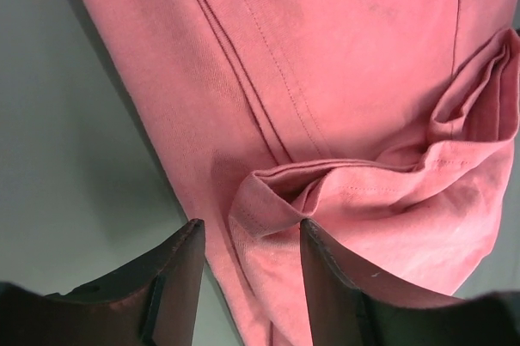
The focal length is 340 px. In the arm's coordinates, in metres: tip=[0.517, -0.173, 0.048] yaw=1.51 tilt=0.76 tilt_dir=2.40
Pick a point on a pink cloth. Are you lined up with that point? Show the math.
Pink cloth: at (346, 102)
Going straight down, the gripper lands at: (246, 224)
Offset right in the image ≈ 0.067 m
Offset up in the image ≈ 0.050 m
Image right, in the arm's axes = (cos(yaw), sin(yaw)) = (cos(1.51), sin(1.51)) = (0.061, 0.998)
Image up, in the arm's axes = (-sin(yaw), cos(yaw)) = (-0.998, 0.061)
Move = offset right · image right + offset up · image up = 0.067 · (0.061, 0.998) + 0.050 · (-0.998, 0.061) = (-0.046, 0.070) m
Goal = tip + move = (0.517, -0.173) + (-0.046, 0.070) = (0.471, -0.103) m
Length of the move = √((-0.046)² + 0.070²) = 0.084 m
Lined up (within 0.02 m)? 0.084 ≥ 0.02, so no
